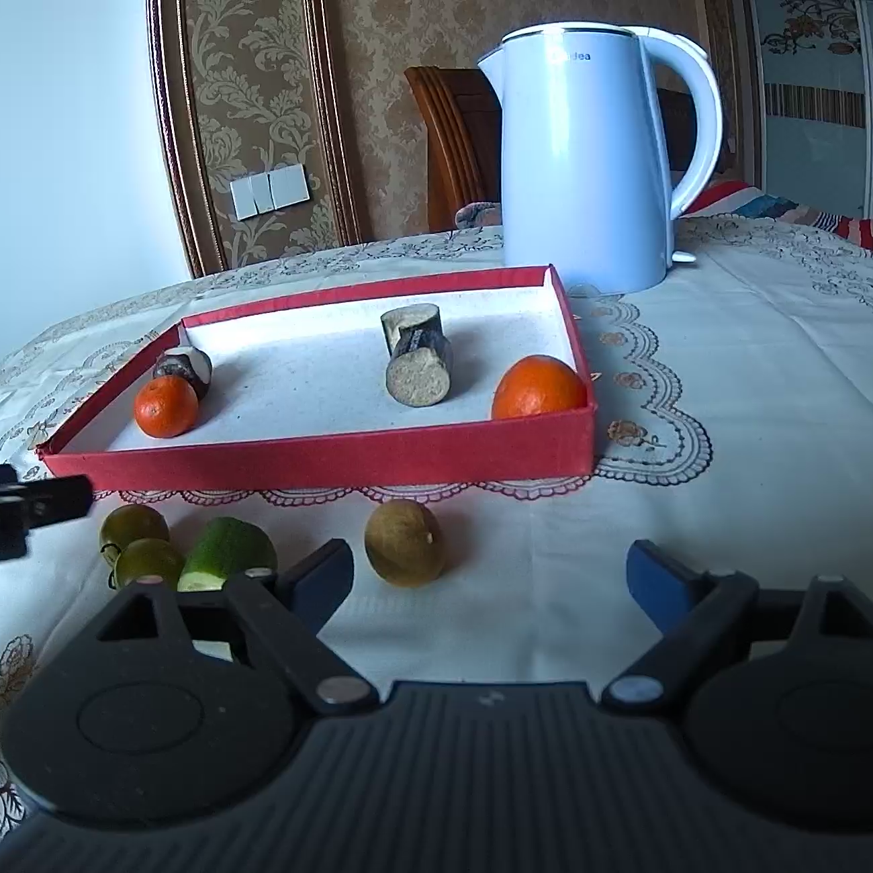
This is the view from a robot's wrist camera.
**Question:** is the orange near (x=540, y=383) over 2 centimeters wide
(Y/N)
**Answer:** Y

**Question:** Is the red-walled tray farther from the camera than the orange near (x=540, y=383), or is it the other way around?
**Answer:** The red-walled tray

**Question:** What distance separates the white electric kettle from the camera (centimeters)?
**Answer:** 36.8 centimeters

